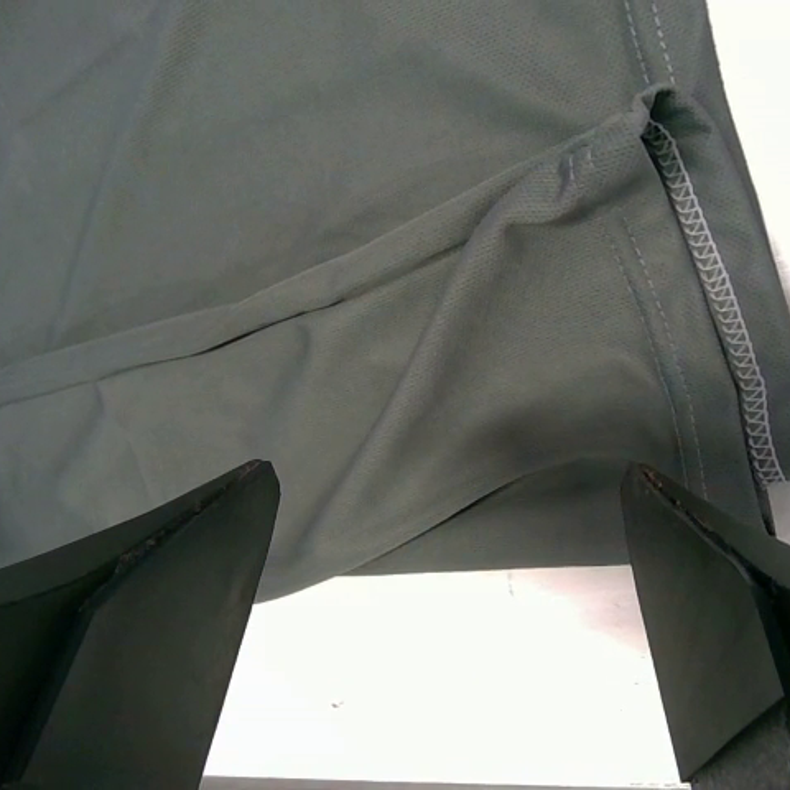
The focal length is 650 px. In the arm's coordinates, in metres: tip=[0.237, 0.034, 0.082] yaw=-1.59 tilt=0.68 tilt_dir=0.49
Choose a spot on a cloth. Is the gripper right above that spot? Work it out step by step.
Cloth: at (430, 255)
Where the gripper would land: (539, 394)
Error right in the image ≈ -0.039 m
Error up in the image ≈ 0.043 m
Image right, in the arm's axes = (cos(yaw), sin(yaw)) = (cos(-1.59), sin(-1.59)) = (-0.019, -1.000)
Image up, in the arm's axes = (-sin(yaw), cos(yaw)) = (1.000, -0.019)
Move = error right · image right + error up · image up = -0.039 · (-0.019, -1.000) + 0.043 · (1.000, -0.019) = (0.044, 0.038) m
Goal = tip + move = (0.237, 0.034) + (0.044, 0.038) = (0.281, 0.072) m
Distance to move = √(0.044² + 0.038²) = 0.058 m
Lined up (within 0.02 m)? 0.058 ≥ 0.02, so no
